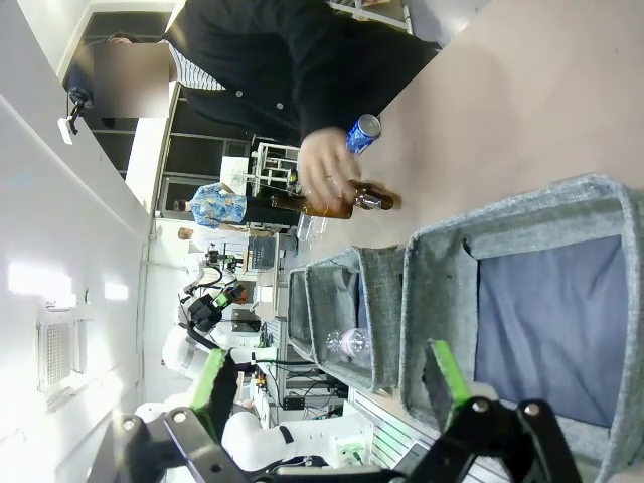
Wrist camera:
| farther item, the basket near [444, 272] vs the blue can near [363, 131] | the blue can |
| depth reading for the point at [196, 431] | 9.0 cm |
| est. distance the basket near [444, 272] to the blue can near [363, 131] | 39.5 cm |
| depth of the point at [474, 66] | 42.9 cm |
